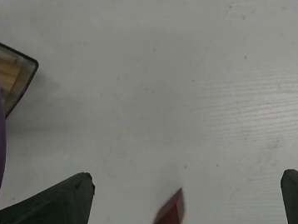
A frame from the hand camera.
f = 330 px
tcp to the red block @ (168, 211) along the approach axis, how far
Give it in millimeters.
76 mm
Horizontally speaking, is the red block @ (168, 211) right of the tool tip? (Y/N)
N
